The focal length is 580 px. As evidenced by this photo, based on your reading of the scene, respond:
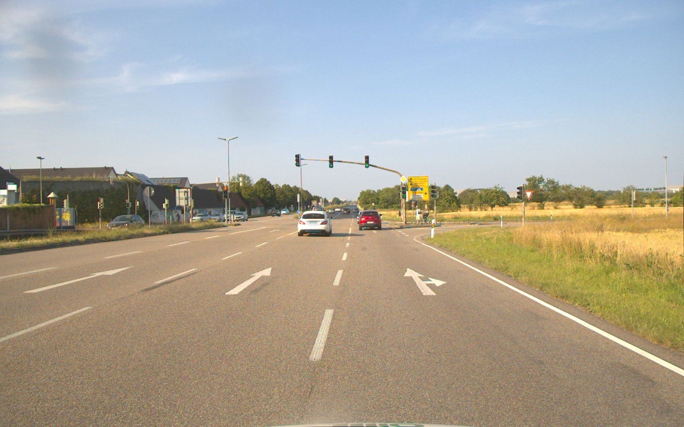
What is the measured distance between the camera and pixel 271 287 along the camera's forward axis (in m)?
11.2

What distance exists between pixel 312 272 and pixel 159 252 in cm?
847

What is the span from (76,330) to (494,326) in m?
5.35

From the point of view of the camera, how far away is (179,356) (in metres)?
6.00

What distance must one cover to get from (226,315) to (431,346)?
3272 mm

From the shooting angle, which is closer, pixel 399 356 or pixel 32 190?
pixel 399 356

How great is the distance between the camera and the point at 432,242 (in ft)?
85.4

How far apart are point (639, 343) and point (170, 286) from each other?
27.5ft

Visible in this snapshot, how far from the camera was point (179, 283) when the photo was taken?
11.8 m

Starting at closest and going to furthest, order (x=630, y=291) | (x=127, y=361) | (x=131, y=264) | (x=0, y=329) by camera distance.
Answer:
(x=127, y=361)
(x=0, y=329)
(x=630, y=291)
(x=131, y=264)

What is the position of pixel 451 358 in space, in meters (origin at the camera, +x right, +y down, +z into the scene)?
(1.07, 1.46, 5.92)

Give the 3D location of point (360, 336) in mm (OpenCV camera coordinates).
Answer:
(157, 1460, 6958)

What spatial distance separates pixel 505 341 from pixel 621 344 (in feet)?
4.18

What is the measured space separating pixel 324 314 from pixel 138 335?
2.54 metres

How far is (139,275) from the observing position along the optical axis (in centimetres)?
1323

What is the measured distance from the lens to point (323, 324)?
24.8ft

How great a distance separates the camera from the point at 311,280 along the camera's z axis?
12.3m

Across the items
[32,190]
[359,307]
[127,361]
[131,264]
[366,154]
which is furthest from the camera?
[32,190]

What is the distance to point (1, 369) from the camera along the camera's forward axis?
5503 millimetres

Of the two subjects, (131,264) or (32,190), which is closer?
(131,264)

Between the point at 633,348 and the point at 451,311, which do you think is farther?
the point at 451,311

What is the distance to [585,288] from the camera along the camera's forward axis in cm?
1041

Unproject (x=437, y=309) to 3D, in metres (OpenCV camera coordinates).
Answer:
(1.36, 1.43, 8.72)
